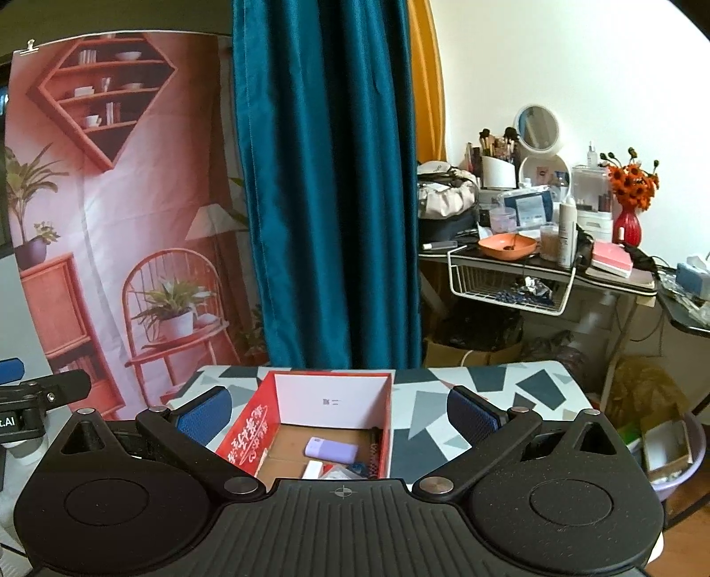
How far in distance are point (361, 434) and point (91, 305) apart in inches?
38.61

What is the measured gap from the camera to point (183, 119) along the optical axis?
1.010 m

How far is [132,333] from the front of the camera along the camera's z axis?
105.0 cm

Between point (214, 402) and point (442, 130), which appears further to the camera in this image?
point (442, 130)

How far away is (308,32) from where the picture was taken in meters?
0.537

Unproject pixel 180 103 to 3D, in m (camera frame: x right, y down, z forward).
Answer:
(-0.606, -0.793, 0.980)

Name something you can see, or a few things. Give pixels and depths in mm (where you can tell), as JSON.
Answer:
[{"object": "tabletop", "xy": [510, 390], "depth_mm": 682}, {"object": "small white block", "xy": [313, 470], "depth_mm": 493}, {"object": "red box", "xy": [248, 426], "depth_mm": 515}, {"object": "lilac rounded case", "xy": [330, 448], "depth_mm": 556}, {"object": "table", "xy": [488, 390]}, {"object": "curtain", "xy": [324, 177], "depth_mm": 688}]

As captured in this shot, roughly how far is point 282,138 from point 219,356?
3.192ft

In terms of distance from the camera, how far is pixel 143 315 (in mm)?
1077

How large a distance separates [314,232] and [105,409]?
1.023m

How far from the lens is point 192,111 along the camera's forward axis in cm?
103.0

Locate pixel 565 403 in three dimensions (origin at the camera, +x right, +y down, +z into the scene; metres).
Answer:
(0.504, 0.206, 0.596)

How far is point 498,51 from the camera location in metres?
0.892

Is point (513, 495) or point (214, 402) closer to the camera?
point (513, 495)

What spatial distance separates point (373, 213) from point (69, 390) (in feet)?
2.292

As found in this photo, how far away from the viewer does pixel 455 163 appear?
119.2cm

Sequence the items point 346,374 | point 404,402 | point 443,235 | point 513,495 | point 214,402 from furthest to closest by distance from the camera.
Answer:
point 443,235
point 404,402
point 346,374
point 214,402
point 513,495

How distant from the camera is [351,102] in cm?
66.5
